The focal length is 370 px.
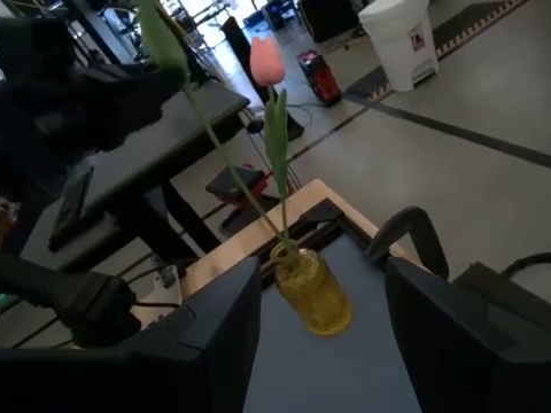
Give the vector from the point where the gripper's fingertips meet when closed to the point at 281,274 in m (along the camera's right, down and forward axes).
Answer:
(-0.008, 0.059, 0.316)

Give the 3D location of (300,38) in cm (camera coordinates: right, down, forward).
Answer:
(32.1, -216.6, 478.9)

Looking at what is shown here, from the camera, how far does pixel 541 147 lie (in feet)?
5.367

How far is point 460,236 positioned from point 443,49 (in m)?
1.968

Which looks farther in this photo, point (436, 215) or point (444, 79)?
point (444, 79)

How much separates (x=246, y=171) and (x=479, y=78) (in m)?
1.589

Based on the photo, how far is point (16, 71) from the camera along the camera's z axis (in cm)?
29.8

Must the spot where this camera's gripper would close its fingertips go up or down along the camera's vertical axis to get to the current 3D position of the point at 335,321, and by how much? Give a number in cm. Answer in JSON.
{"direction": "down", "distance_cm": 11.9}

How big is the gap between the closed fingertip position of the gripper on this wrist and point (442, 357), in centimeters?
4.2

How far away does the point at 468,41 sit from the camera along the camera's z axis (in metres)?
2.719

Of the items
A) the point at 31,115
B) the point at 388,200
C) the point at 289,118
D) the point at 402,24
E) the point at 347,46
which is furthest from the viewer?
the point at 347,46

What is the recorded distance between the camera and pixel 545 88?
1.912 metres

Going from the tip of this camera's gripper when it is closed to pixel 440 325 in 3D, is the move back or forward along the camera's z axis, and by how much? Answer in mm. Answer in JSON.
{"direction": "back", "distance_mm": 36}

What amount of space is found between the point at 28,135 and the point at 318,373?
1.176 feet

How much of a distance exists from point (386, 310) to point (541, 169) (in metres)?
1.531

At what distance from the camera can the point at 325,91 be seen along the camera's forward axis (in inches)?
119.17

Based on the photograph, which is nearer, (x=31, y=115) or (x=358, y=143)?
(x=31, y=115)

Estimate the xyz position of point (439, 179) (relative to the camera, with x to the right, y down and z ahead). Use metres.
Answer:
(0.811, -0.133, 1.812)

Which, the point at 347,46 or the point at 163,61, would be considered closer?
the point at 163,61

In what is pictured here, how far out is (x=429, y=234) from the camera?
1.607 ft

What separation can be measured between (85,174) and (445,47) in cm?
279.0

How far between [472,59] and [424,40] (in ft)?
1.254

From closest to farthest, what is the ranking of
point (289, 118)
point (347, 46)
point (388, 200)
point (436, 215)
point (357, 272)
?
point (357, 272) → point (436, 215) → point (388, 200) → point (289, 118) → point (347, 46)

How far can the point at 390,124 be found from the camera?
7.907 feet

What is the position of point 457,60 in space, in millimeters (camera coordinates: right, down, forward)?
(1302, -1047, 2603)

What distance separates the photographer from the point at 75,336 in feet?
1.645

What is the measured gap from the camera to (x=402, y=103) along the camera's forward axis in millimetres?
2530
